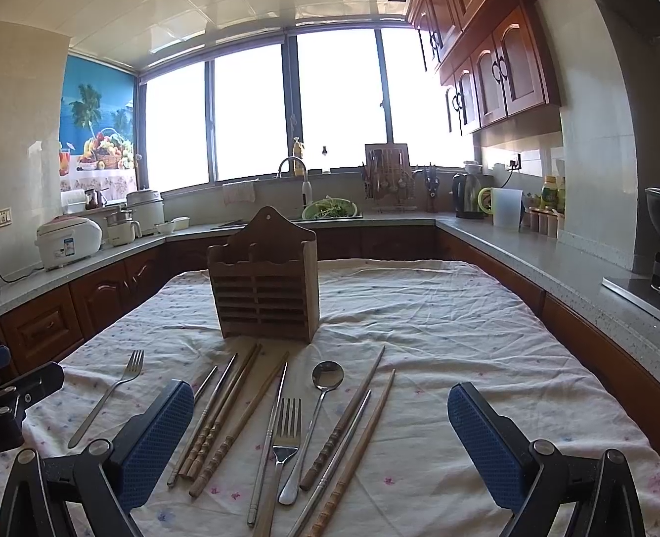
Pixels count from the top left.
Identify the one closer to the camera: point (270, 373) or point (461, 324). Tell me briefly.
Point (270, 373), I think.
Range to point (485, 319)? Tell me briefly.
I'd say 43.2 cm.
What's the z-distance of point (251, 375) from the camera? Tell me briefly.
Point (251, 375) sits about 33.6 cm away.
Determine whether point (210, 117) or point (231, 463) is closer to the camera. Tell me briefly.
The closer one is point (231, 463).
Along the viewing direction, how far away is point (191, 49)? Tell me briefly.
Around 182.7 cm.
